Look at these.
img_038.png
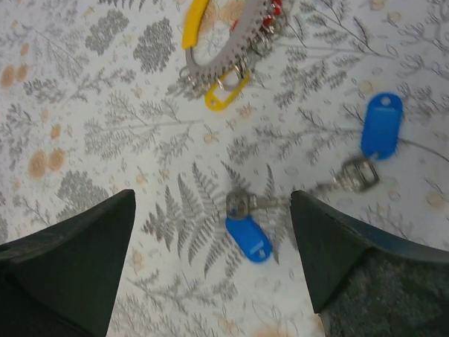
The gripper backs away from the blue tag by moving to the left.
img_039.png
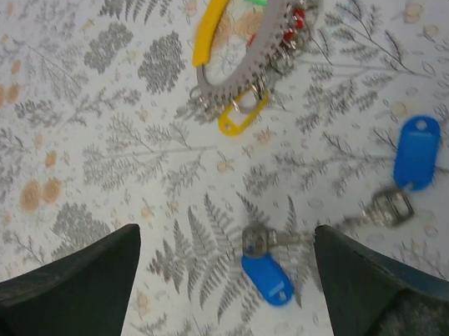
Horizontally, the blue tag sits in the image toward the right.
